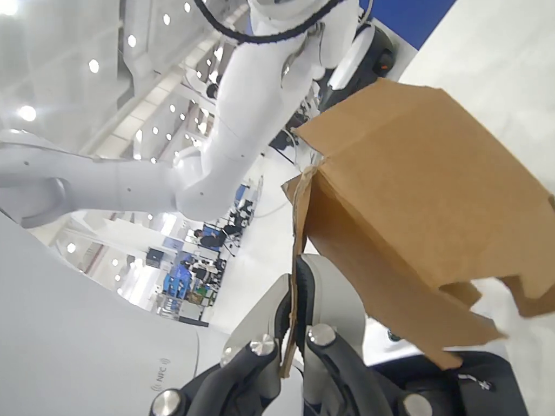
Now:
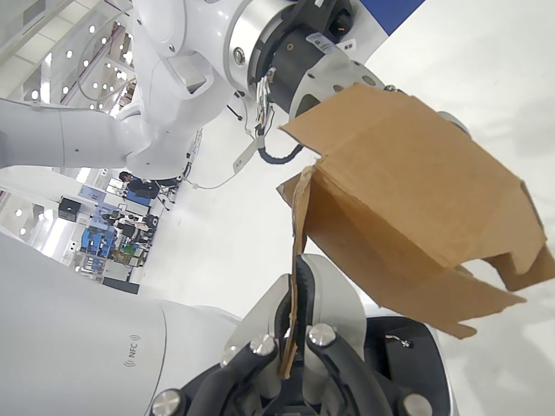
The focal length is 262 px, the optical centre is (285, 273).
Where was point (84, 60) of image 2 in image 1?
[167, 134]
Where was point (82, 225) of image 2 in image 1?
[165, 270]
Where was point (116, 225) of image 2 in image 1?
[191, 269]
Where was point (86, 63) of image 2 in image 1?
[168, 136]
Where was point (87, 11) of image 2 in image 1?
[167, 93]
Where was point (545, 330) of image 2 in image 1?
out of view
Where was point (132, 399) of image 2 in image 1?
out of view
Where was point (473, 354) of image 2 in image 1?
out of view
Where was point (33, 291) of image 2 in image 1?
[79, 312]
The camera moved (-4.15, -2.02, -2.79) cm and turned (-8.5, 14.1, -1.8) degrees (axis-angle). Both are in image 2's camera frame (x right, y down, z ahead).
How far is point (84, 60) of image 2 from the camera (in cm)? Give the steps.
Match in image 1: (167, 134)
Lens distortion: too large to triangulate
Depth: about 444.1 cm
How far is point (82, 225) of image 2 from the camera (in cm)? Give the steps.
Match in image 1: (165, 270)
Lens distortion: too large to triangulate
Depth: about 445.2 cm
